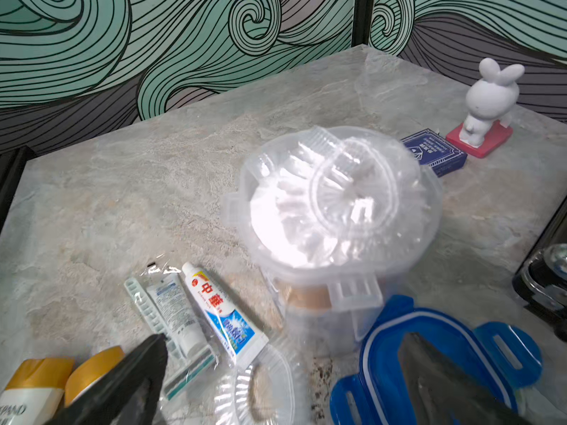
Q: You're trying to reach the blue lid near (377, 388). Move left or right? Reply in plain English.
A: Confirmed: right.
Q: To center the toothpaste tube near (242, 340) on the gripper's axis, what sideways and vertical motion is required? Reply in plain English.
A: Shift 0.029 meters left and 0.081 meters down.
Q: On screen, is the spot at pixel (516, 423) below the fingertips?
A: Yes.
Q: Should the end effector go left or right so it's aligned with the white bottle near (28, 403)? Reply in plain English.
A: I'd say left.
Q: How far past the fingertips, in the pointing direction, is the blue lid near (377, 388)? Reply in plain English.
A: Still 0.030 meters.
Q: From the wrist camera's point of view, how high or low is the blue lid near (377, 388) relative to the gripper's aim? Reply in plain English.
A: Just 0.081 meters down.
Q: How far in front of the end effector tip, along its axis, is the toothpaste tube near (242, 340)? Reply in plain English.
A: About 0.062 meters, forward only.
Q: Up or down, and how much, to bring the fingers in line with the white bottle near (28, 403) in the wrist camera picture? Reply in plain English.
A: 0.104 meters down relative to the gripper axis.
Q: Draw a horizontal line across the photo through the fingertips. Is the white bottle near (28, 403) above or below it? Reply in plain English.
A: In the photo, the white bottle near (28, 403) is below the fingertips.
